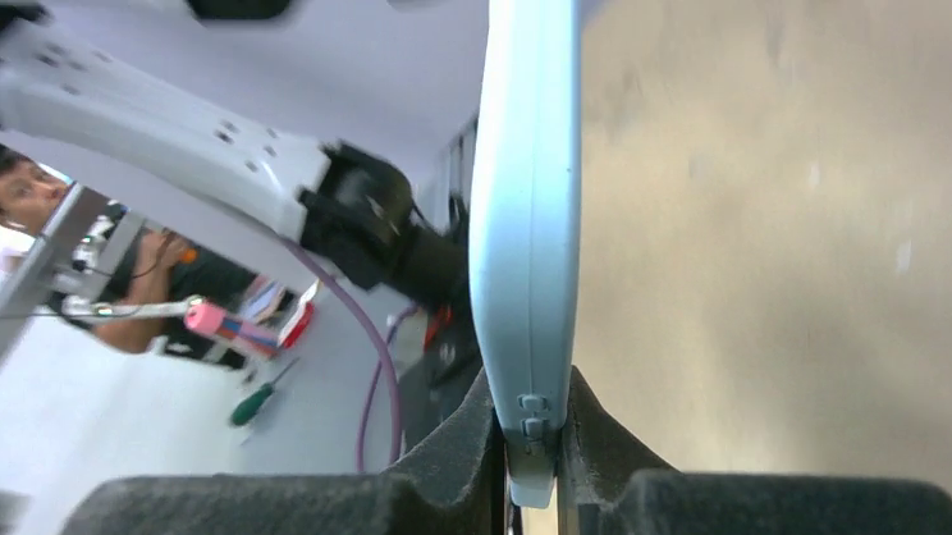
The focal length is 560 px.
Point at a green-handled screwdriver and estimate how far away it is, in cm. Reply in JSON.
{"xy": [245, 412], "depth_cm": 78.9}
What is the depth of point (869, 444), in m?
0.203
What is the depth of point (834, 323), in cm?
23.6
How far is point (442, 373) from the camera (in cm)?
44.6
